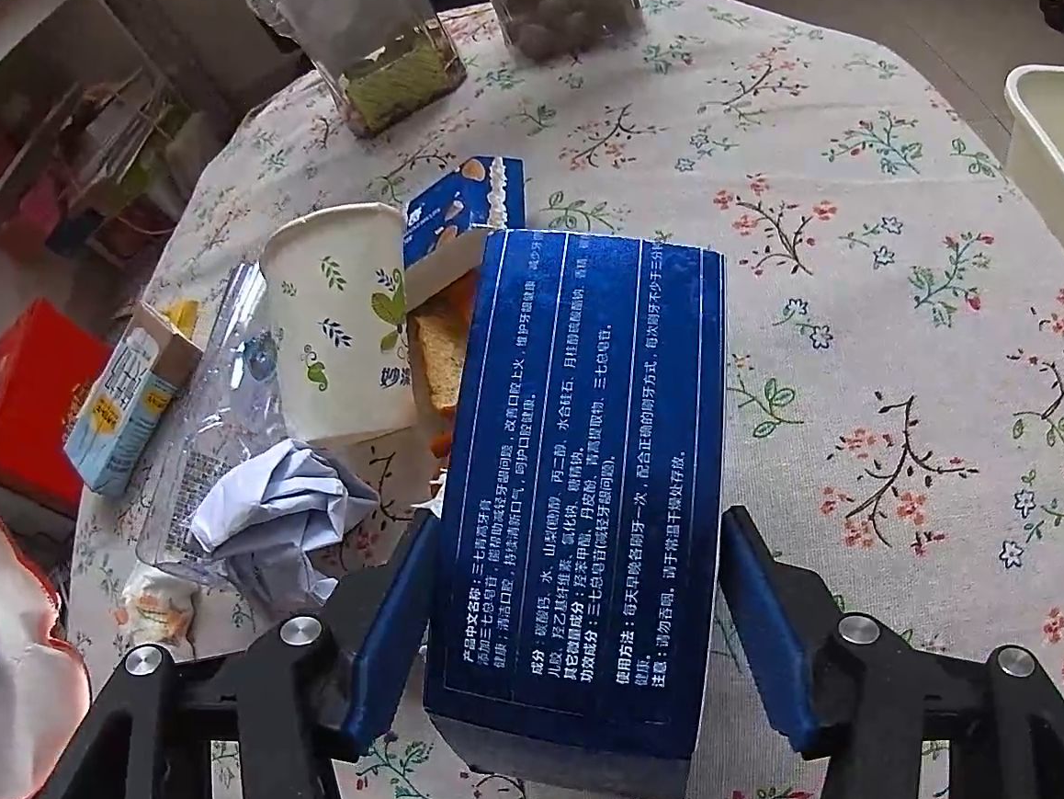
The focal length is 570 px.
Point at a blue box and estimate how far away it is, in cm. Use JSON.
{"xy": [584, 489], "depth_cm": 10.5}
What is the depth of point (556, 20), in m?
0.312
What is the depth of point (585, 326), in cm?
11.6
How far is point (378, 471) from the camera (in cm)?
22.3
